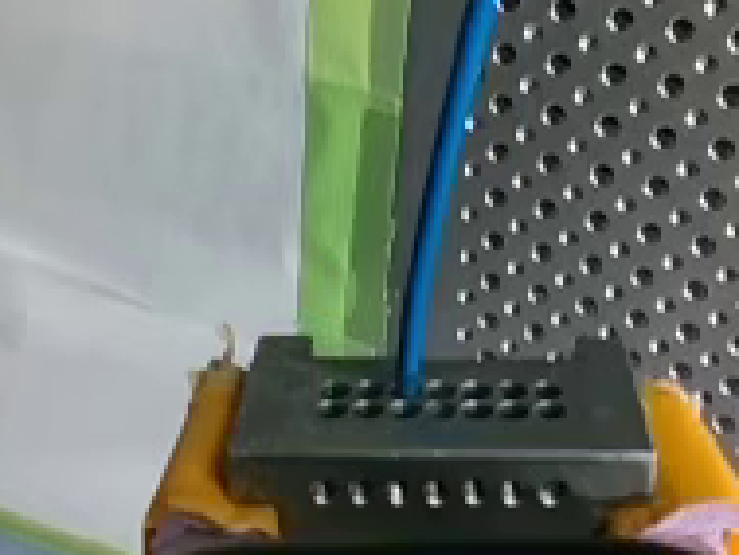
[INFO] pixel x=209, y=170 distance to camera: 20.2 inches.
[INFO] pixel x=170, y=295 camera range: 22.5 inches.
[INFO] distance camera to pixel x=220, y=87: 19.0 inches.
